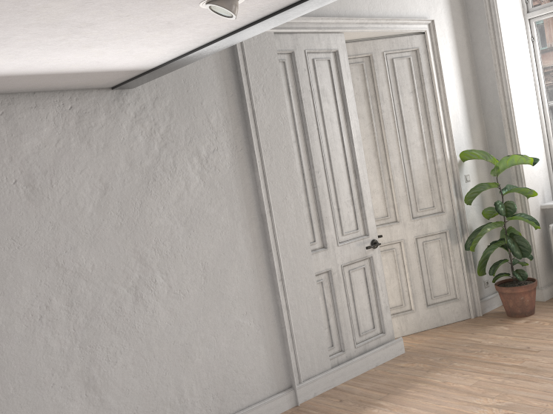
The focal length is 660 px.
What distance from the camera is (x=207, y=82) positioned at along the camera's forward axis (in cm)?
467

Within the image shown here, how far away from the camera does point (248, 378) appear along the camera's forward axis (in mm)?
4752

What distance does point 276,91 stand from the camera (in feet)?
16.5

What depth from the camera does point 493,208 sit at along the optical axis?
629 cm

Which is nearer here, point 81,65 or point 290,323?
point 81,65

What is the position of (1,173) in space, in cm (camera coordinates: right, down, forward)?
(-156, -19, 381)

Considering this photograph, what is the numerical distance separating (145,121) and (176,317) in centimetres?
132

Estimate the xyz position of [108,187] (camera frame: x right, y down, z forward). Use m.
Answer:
(-1.05, -0.13, 4.19)

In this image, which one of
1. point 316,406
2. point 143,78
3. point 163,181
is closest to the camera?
point 143,78

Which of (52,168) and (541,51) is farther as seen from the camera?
(541,51)

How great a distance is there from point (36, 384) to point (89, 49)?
1995 mm

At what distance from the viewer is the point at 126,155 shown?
14.0 feet

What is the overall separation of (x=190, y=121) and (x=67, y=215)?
108 cm

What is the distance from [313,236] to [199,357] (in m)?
1.34

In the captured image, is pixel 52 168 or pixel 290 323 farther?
pixel 290 323

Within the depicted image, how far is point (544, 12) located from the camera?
6.43 m

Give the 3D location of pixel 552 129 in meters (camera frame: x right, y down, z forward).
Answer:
(2.85, -0.80, 6.64)

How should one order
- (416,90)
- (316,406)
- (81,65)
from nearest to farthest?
(81,65) < (316,406) < (416,90)

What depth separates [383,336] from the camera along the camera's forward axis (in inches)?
222

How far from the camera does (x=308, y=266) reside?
5.14 m

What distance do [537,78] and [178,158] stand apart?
4103 millimetres

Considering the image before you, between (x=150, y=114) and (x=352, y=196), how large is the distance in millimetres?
1939

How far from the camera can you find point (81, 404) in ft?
13.2
